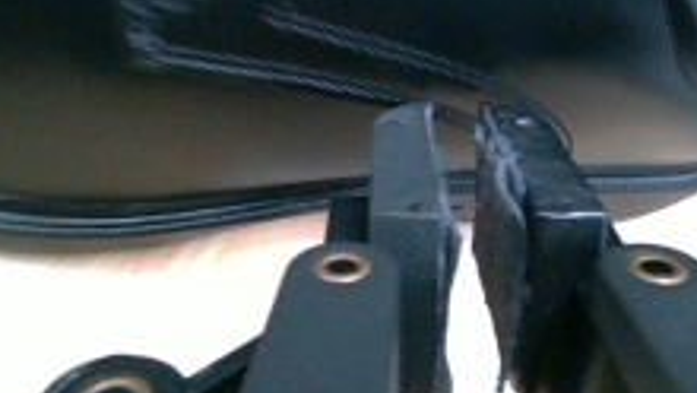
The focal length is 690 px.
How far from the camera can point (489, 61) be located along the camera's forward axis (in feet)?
0.349

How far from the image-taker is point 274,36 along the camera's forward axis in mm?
110

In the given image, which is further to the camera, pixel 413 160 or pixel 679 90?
pixel 679 90

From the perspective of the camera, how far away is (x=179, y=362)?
142mm

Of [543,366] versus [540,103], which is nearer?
[543,366]

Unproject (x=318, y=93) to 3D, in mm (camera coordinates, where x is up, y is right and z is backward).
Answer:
(18, -5, -120)

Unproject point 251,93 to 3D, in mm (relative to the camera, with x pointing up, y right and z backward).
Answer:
(18, -16, -118)

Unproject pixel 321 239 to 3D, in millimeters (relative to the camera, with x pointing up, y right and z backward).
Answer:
(-9, -6, -156)

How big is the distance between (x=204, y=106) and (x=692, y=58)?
0.287 ft

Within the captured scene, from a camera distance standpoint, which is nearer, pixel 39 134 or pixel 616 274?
pixel 616 274

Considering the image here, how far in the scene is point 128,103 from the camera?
11.7cm

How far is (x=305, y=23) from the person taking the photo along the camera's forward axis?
109 millimetres

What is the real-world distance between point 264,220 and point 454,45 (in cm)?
6.3

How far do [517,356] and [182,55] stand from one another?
68 mm

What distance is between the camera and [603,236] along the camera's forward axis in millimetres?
75

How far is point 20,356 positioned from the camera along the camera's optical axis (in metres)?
0.132

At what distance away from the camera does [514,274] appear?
0.082m

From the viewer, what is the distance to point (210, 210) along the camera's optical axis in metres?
0.147

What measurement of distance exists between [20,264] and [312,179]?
58mm

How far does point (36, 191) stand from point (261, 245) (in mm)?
46
